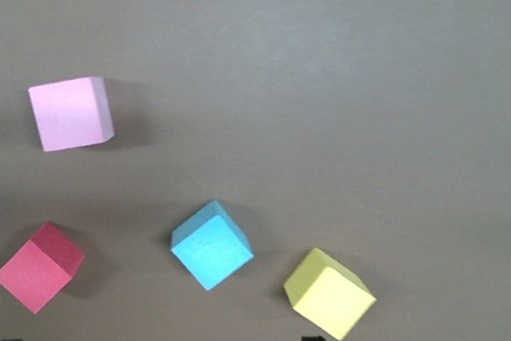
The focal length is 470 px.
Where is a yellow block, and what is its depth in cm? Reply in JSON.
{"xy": [327, 294], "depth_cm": 48.1}
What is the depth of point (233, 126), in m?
0.50
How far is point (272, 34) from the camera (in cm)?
48.1
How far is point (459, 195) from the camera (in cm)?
51.7
